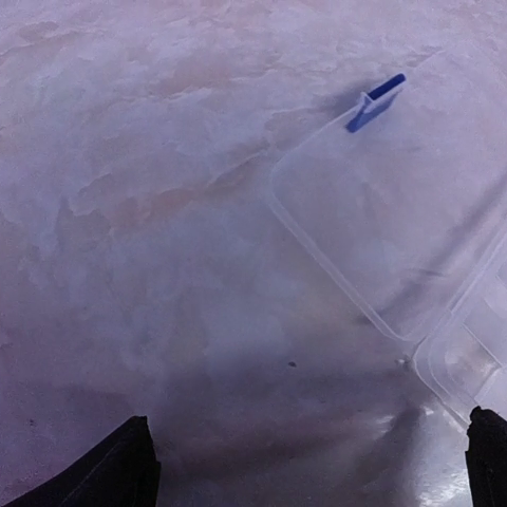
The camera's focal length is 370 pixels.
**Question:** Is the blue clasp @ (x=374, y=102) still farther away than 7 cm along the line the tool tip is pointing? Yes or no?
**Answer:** Yes

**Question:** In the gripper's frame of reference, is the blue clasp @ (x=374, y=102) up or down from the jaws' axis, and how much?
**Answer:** 8.0 cm up

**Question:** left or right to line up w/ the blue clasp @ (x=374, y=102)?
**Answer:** right

